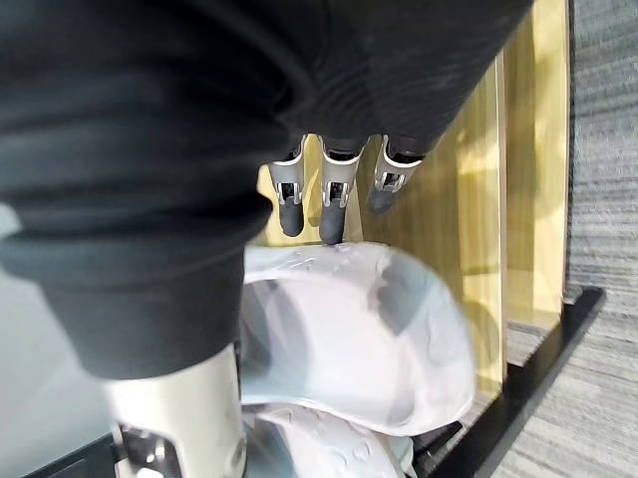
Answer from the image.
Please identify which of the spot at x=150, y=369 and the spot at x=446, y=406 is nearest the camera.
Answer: spot at x=150, y=369
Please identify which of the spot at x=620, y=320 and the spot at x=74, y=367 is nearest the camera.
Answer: spot at x=74, y=367
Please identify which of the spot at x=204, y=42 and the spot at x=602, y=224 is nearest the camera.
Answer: spot at x=204, y=42
